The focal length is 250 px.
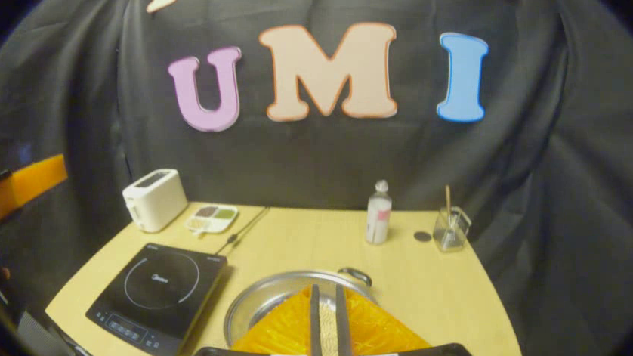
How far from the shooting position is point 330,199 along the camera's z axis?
2.604 feet

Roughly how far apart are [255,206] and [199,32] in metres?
0.720

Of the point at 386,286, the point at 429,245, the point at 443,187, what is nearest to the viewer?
the point at 386,286

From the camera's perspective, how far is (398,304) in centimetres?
41.4

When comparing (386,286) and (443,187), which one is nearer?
(386,286)

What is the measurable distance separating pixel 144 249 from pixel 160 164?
434 millimetres

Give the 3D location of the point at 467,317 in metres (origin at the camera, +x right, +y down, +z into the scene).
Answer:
(0.308, 0.320, 0.340)

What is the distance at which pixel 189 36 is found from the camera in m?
0.581

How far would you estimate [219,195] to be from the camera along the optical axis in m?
0.840

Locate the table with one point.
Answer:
[442, 295]

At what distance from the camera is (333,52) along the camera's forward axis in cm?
57.2

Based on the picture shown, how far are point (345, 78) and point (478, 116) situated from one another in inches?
16.43

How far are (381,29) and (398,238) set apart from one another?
668 mm

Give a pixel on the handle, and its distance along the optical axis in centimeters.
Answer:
(357,276), 44.0 centimeters

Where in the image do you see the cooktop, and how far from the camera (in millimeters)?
(159, 295), 382 millimeters

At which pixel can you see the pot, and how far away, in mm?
(260,304), 387 mm

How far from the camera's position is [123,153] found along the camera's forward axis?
81.9cm

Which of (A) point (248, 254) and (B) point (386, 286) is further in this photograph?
(A) point (248, 254)

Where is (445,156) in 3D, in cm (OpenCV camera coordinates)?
(39.7, -8.0, 66.9)

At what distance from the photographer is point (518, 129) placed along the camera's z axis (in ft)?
1.906

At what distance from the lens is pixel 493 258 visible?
30.09 inches
